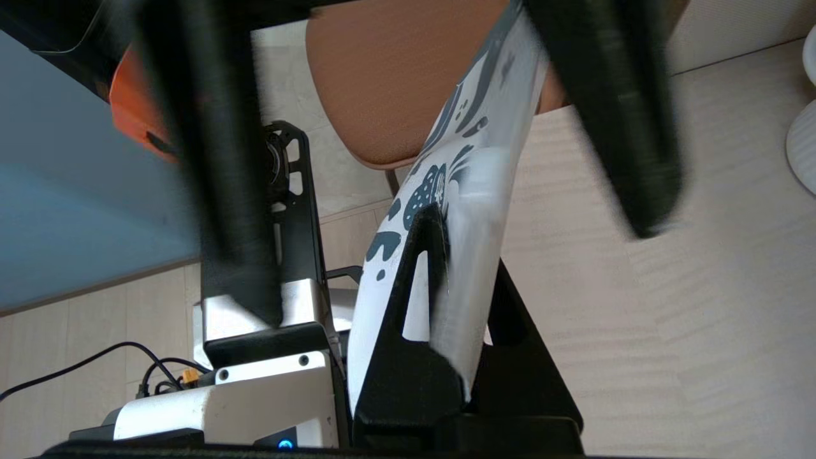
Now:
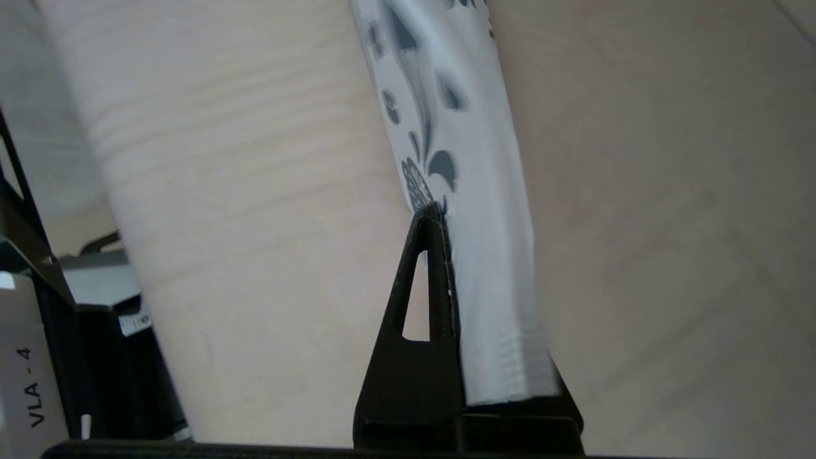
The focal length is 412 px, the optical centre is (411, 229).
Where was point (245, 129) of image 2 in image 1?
[600, 381]
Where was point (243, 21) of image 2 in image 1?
[600, 283]
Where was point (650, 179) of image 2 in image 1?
out of view
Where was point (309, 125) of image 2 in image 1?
[655, 393]
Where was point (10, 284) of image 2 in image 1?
[322, 362]
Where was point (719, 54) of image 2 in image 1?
out of view
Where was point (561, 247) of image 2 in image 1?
out of view
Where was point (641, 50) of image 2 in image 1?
out of view
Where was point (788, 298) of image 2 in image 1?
out of view
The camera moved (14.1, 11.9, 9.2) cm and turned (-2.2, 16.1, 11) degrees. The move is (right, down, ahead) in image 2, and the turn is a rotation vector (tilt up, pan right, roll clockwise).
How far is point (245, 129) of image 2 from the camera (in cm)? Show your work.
In image 1: (600, 381)
Lens distortion: small
Without the rotation = (600, 381) rotated by (2.2, -16.1, -11) degrees = (493, 326)
Disparity in x = 493 − 245 = 248 px
Pixels from centre = 493 − 411 = 82 px
Depth = (focal length × move right − pixels from centre × move ahead) / disparity = (412 × 14.1 − 82 × 9.2) / 248 = (5809.2 − 754.4) / 248 = 5054.8 / 248 = 20.4 cm
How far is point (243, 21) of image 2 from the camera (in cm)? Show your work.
In image 1: (600, 283)
Lens distortion: small
Without the rotation = (600, 283) rotated by (2.2, -16.1, -11) degrees = (478, 240)
Disparity in x = 478 − 243 = 235 px
Pixels from centre = 478 − 411 = 67 px
Depth = (focal length × move right − pixels from centre × move ahead) / disparity = (412 × 14.1 − 67 × 9.2) / 235 = (5809.2 − 616.4) / 235 = 5192.8 / 235 = 22.1 cm
